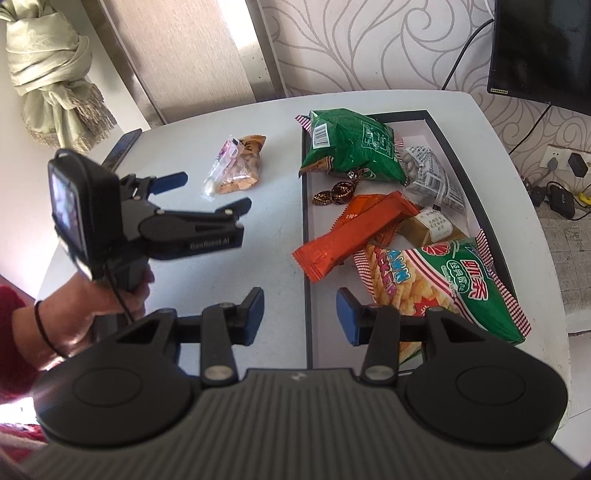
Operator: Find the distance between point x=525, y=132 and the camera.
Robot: The depth of point x=525, y=132 is 20.1 in.
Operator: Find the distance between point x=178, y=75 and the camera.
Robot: The depth of point x=178, y=75 is 20.7 in.
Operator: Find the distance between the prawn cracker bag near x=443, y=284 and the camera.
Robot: The depth of the prawn cracker bag near x=443, y=284 is 6.0 in.
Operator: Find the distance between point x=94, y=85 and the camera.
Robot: The depth of point x=94, y=85 is 17.0 in.
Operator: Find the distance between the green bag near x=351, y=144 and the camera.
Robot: The depth of the green bag near x=351, y=144 is 10.8 in.
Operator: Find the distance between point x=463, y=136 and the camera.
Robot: The depth of point x=463, y=136 is 13.2 in.
